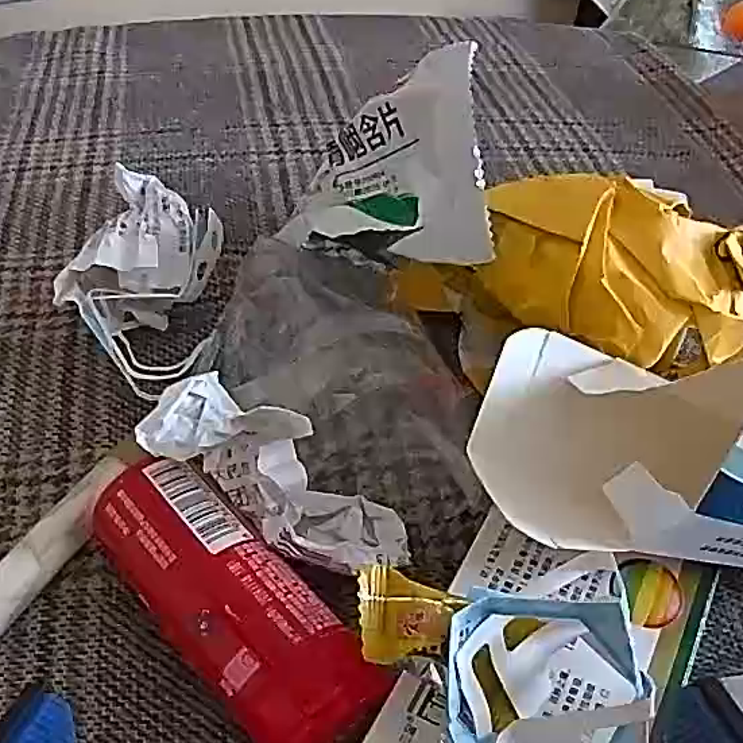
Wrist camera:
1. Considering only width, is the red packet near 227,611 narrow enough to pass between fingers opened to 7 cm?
Yes.
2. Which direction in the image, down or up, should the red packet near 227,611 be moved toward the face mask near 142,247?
up
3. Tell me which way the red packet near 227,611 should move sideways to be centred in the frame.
right
